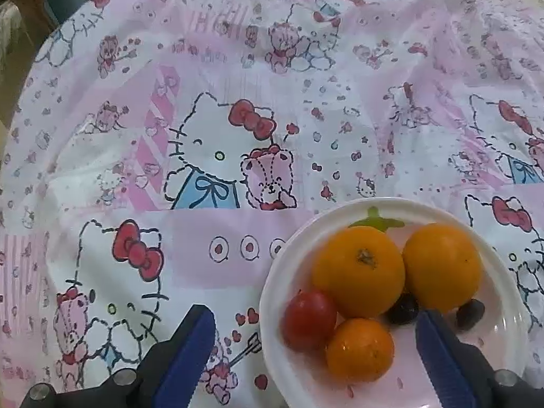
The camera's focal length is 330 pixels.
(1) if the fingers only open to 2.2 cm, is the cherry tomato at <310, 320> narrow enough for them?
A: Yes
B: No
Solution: B: No
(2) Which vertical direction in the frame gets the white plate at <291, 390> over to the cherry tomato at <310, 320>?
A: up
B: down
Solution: A: up
